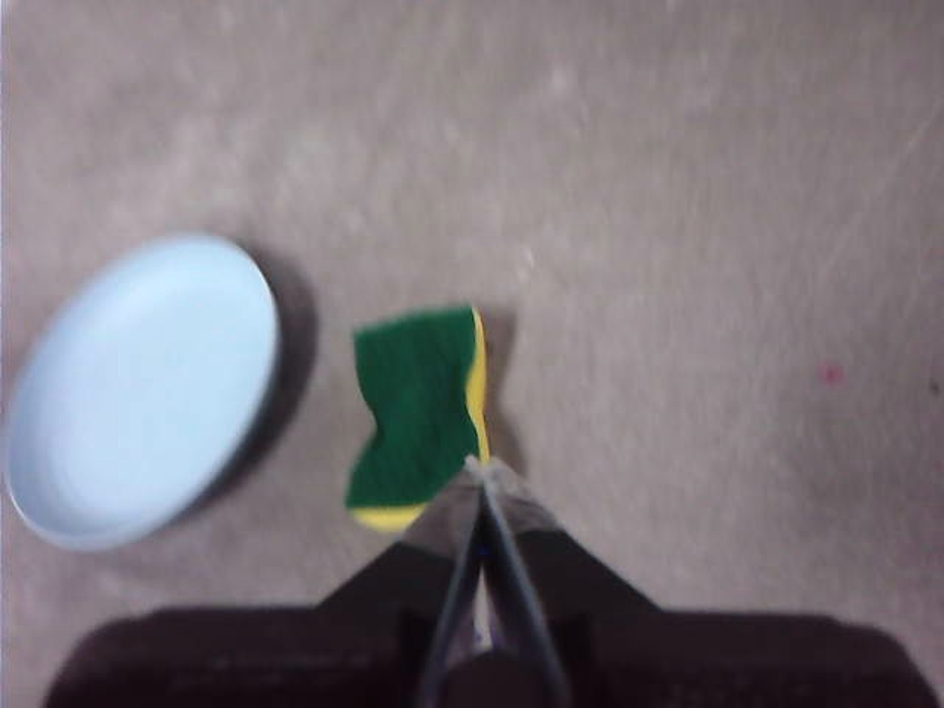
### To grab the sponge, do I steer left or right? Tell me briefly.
Left.

